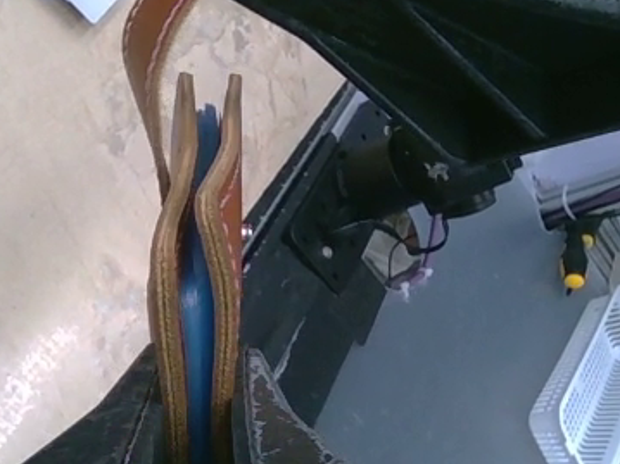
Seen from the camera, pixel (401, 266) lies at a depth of 26.1 in.
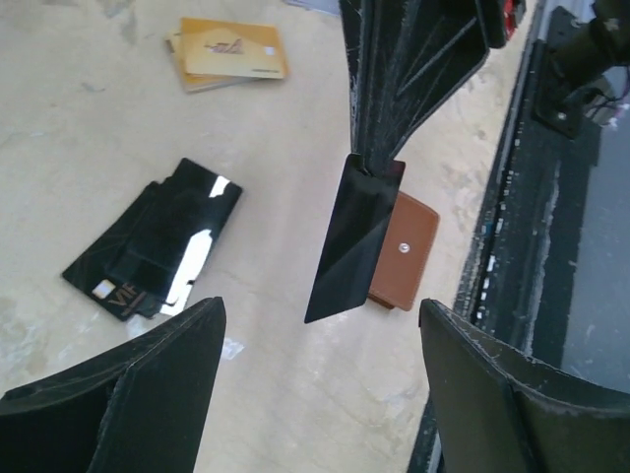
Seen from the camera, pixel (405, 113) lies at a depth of 7.4 in.
